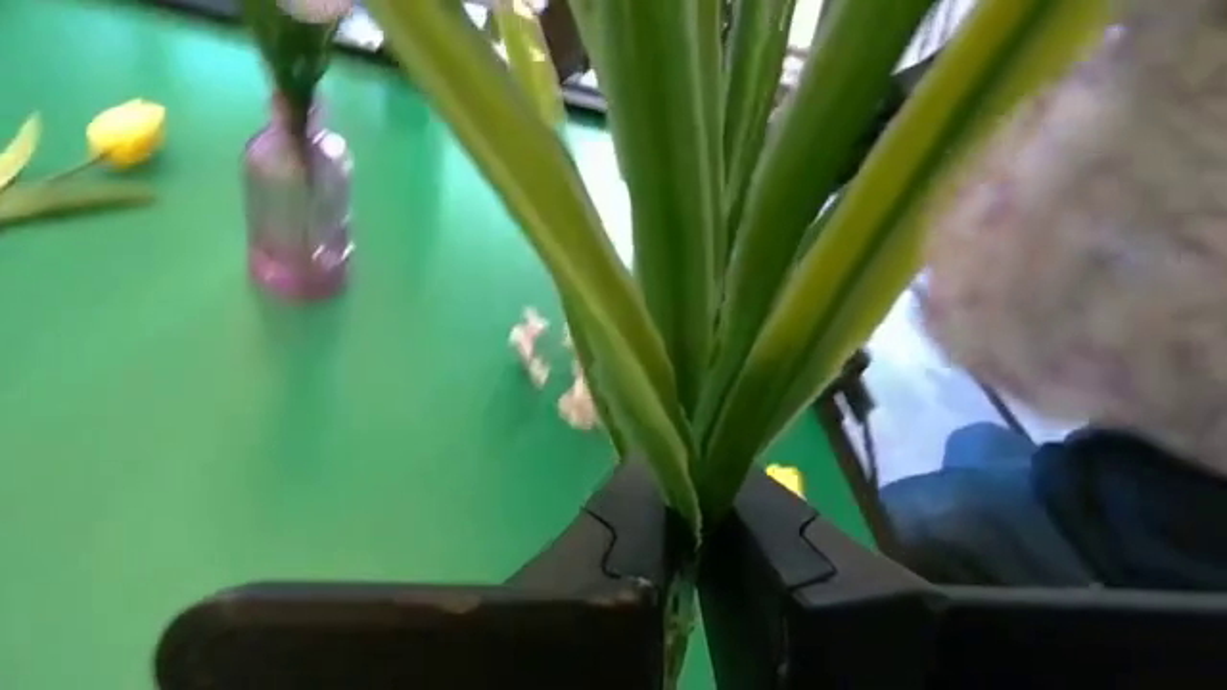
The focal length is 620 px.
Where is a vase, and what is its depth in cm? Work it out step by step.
Location: (296, 175)
Endpoints: (246, 198), (349, 198)
Span in the image = 349 - 246 = 103 px
Real span: about 6.0 cm
Depth = focal length * real span / span in the image = 620 * 6.0 / 103 = 36.1 cm
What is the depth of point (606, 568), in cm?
6.1
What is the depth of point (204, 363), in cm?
35.7
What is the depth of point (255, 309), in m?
0.395
